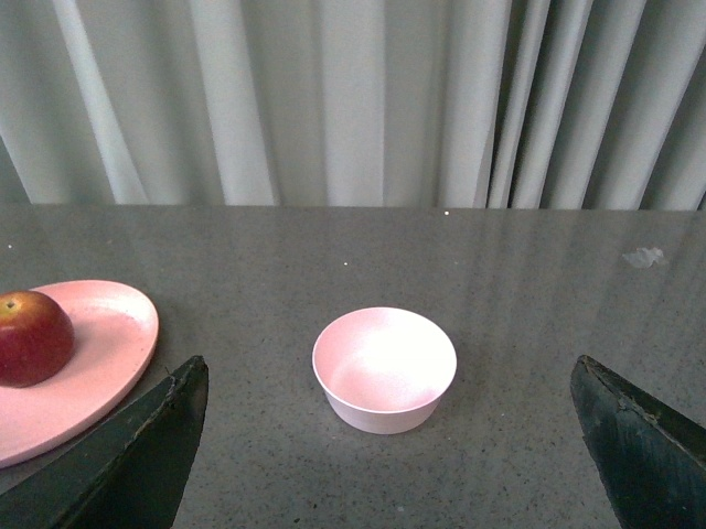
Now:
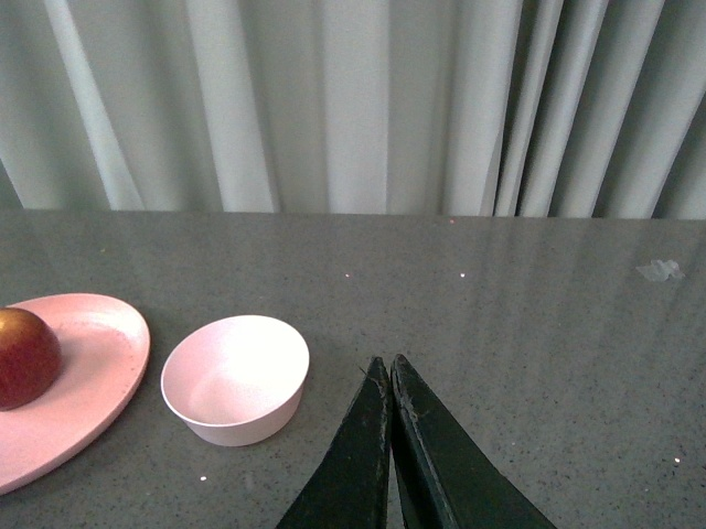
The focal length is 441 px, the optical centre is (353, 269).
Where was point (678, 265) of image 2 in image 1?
[663, 252]
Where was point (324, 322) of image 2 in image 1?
[324, 306]
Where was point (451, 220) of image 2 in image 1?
[446, 212]
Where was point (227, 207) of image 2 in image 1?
[229, 201]
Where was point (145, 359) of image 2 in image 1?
[153, 341]
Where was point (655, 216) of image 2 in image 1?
[642, 207]
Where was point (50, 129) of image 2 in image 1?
[57, 126]
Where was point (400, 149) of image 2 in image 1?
[396, 143]
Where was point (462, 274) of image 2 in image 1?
[456, 262]
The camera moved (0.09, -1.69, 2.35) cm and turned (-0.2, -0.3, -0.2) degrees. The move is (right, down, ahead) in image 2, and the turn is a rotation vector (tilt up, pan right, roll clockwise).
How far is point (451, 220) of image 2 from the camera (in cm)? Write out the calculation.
Same point in image 1: (446, 212)
Lens distortion: small
With the camera's turn undone = (446, 212) rotated by (0.2, 0.3, 0.2) degrees = (449, 211)
Disparity in y = 211 − 220 = -9 px, too small to triangulate
Depth by eye ≈ 69.3 cm
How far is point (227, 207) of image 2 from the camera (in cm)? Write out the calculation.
Same point in image 1: (229, 201)
Lens distortion: small
With the camera's turn undone = (229, 201) rotated by (0.2, 0.3, 0.2) degrees = (232, 199)
Disparity in y = 199 − 207 = -8 px, too small to triangulate
Depth by eye ≈ 71.9 cm
